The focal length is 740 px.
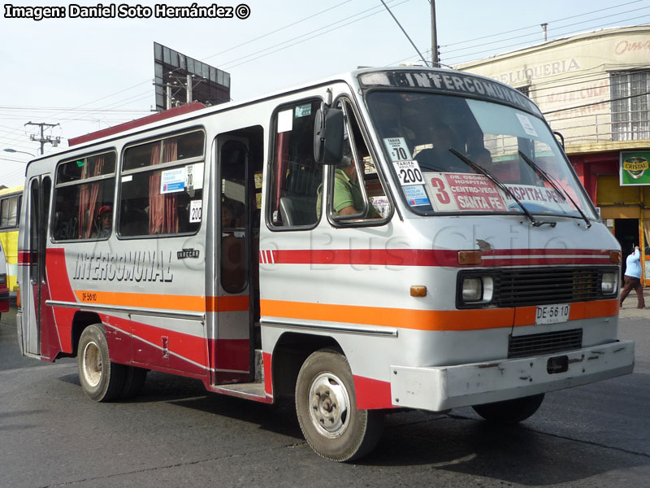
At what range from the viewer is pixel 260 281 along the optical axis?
5.81 meters

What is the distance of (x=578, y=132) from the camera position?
23.7 metres

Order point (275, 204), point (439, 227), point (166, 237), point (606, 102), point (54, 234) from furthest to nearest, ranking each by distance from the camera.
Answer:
1. point (606, 102)
2. point (54, 234)
3. point (166, 237)
4. point (275, 204)
5. point (439, 227)

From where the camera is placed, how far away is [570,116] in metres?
23.8

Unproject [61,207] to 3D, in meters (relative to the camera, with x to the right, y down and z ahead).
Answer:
(-3.13, -0.43, 8.82)

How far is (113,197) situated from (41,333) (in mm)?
2265

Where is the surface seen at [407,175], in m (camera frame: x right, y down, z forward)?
(0.54, -0.45, 4.90)

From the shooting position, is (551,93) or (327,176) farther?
(551,93)

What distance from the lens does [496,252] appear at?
4.70 metres

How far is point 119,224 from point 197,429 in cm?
245

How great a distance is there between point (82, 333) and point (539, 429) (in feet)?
16.6

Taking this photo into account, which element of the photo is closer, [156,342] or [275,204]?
[275,204]

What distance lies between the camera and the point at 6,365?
10.6m

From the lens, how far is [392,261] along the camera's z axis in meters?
4.71

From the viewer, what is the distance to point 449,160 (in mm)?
5102

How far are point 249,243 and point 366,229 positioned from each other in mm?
1847

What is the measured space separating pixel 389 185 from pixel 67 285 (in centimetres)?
504

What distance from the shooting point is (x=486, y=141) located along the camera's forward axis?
545cm

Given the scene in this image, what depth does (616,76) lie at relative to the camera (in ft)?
75.8

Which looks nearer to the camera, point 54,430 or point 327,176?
point 327,176

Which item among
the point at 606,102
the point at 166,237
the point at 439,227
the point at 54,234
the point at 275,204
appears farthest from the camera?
the point at 606,102

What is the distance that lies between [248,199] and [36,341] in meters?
4.14

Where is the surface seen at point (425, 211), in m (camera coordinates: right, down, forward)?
(0.64, -0.21, 4.77)
